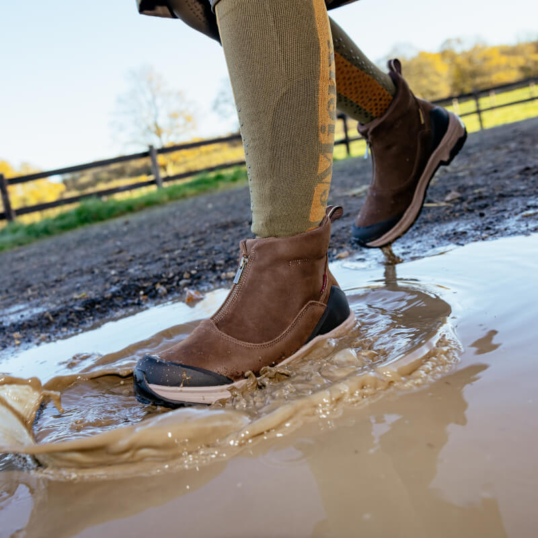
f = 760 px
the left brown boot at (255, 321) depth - 957mm.
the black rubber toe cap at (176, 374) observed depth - 909mm.
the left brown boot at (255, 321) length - 345mm.
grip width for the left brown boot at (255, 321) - 114mm.
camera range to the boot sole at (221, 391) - 916mm.
